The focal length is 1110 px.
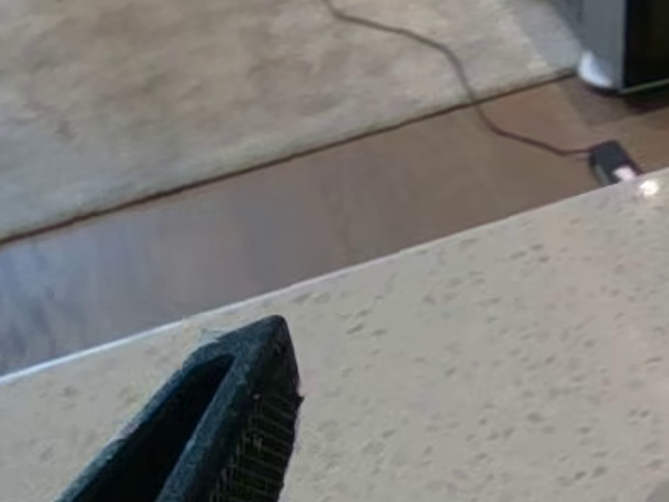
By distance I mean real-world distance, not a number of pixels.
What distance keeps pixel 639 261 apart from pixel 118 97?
5.169 ft

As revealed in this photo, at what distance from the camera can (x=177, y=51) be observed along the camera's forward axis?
187.4 centimetres

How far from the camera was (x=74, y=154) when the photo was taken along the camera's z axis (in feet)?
5.73

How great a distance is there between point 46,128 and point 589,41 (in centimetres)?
80.9

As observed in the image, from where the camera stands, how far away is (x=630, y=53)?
1.53 meters

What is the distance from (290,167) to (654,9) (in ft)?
1.82

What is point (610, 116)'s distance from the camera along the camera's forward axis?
158.0 cm

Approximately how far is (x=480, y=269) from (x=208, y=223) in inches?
50.95

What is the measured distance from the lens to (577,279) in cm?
31.3

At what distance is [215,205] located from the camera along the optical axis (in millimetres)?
1625

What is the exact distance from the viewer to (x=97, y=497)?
0.10 metres

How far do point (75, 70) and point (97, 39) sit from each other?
7.8cm

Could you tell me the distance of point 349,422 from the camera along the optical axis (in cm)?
29.0

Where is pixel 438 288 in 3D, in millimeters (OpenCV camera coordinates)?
(30, 11, 319)

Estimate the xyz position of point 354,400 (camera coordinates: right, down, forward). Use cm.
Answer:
(0.6, 3.9, 29.5)

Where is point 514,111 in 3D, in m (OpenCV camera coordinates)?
(0.268, -0.205, 1.634)

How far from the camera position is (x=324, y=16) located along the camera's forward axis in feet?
6.17
